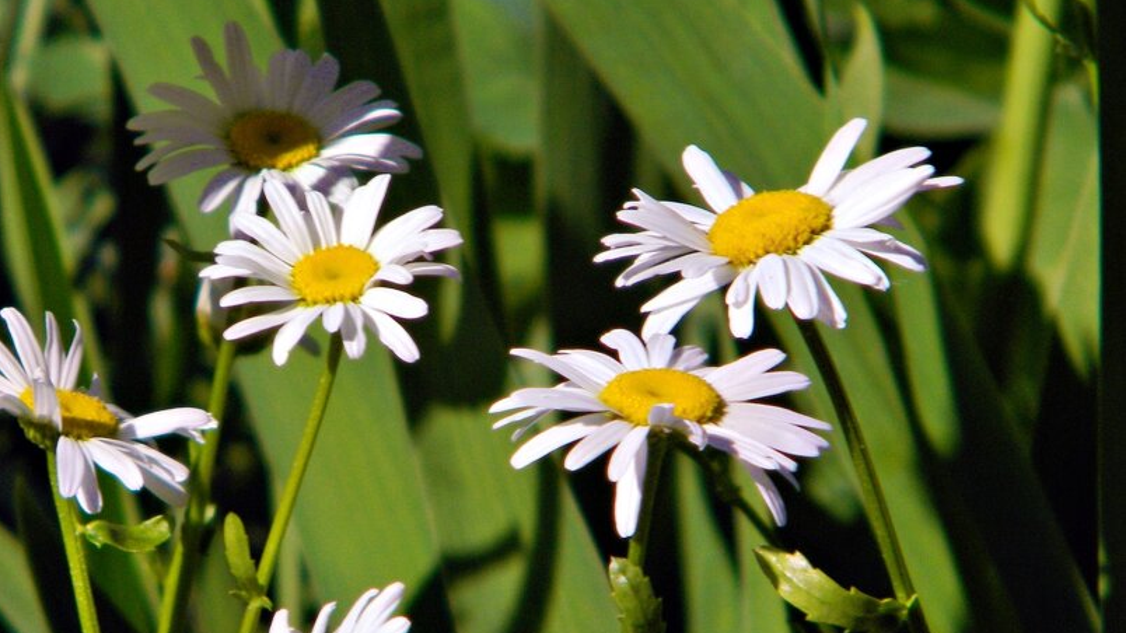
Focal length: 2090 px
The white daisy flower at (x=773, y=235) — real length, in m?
0.051 meters
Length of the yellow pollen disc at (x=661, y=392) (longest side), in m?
0.017 meters
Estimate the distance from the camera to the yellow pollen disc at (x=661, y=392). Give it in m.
0.286 meters
